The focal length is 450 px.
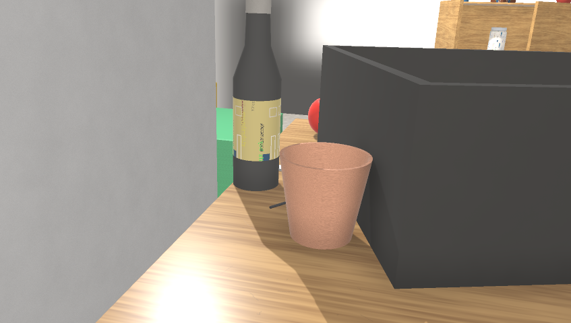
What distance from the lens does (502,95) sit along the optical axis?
334 millimetres

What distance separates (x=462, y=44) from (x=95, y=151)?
2.208m

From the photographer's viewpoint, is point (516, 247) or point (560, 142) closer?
point (560, 142)

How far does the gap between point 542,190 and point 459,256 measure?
0.084m

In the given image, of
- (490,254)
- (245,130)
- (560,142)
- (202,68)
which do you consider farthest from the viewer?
(202,68)

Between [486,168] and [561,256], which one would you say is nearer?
[486,168]

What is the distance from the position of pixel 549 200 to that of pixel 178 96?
64.1 centimetres

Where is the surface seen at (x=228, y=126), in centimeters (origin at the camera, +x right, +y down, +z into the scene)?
(-26.2, -15.9, 207.2)

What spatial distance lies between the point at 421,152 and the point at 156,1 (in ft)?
1.805

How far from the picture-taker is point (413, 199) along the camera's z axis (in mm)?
354

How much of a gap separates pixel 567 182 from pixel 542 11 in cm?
170.7

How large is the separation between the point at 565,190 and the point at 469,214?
3.16 inches

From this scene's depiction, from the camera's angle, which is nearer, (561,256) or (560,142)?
(560,142)

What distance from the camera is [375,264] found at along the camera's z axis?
16.34 inches

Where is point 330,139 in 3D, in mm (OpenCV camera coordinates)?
(64, -31, 642)

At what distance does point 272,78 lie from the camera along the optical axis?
53.7 cm

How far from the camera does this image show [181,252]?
1.391 feet

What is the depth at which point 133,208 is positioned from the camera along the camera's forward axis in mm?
720

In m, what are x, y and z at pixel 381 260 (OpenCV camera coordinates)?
(0.087, 0.090, 0.413)

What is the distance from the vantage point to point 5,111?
18.01 inches

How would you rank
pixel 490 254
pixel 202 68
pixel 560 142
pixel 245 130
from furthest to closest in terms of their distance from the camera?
pixel 202 68 → pixel 245 130 → pixel 490 254 → pixel 560 142

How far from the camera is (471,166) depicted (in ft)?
1.146

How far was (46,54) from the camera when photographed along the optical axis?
1.657 feet
